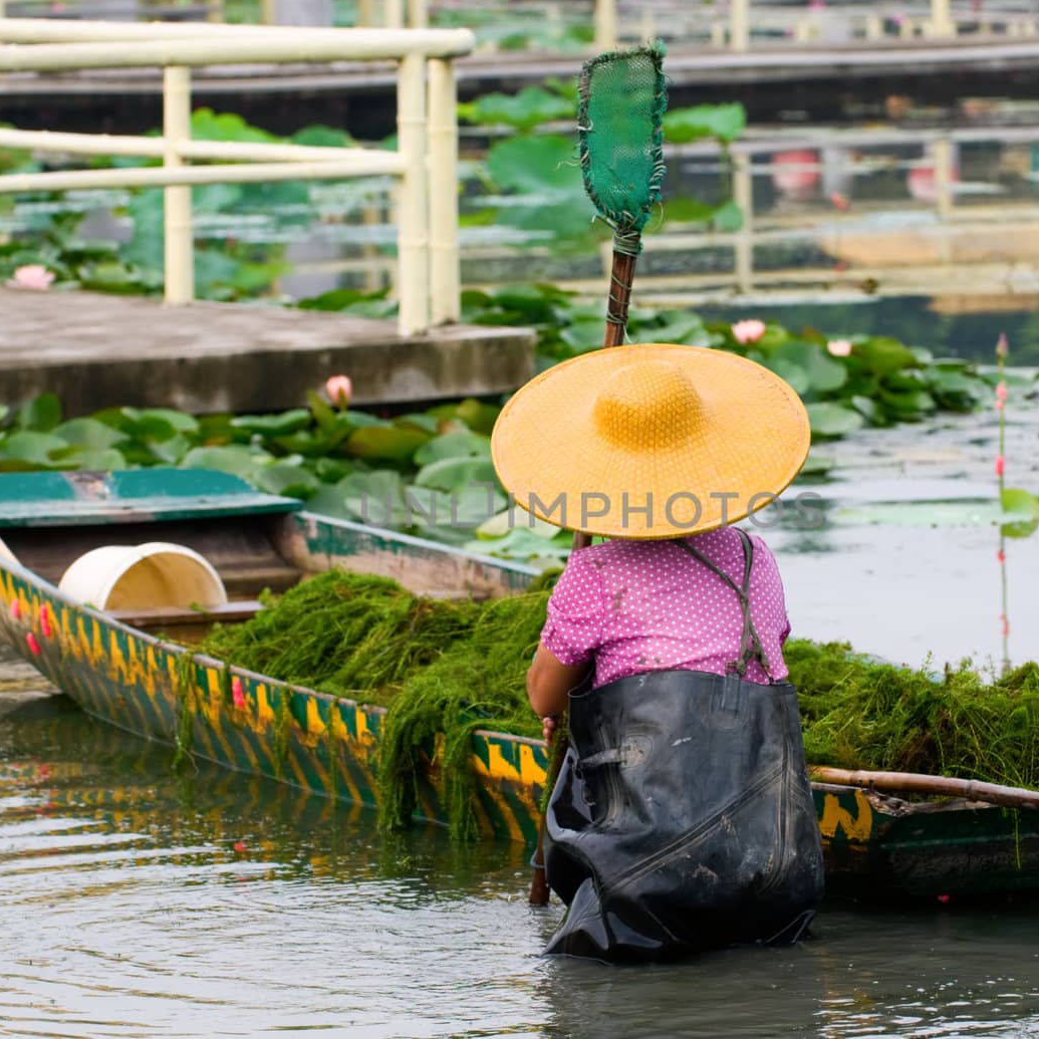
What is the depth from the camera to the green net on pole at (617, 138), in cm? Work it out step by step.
Edges: (623, 50), (621, 251)
True size across the view ~ 35.2 cm
Apparent size = sqrt((623 - 621)**2 + (251 - 50)**2) = 201 px
Focal length ~ 5260 px
Distance from the camera = focal length * true size / apparent size = 5260 * 35.2 / 201 = 921.2 cm
